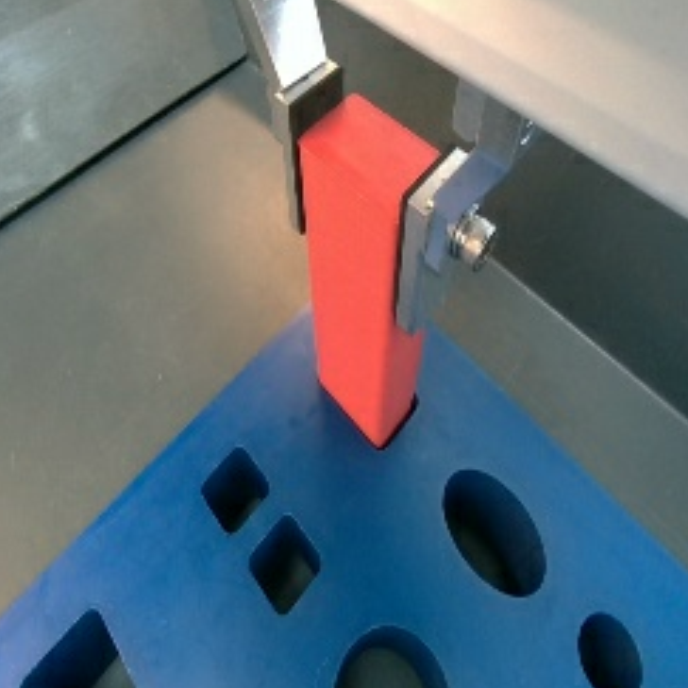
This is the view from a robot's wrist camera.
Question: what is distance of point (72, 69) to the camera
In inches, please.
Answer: 13.5

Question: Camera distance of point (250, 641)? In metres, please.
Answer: 0.163

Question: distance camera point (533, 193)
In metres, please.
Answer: 0.279

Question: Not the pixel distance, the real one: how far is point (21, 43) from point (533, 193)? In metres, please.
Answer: 0.379

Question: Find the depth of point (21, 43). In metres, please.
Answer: 0.328

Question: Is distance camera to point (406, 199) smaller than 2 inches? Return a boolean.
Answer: false

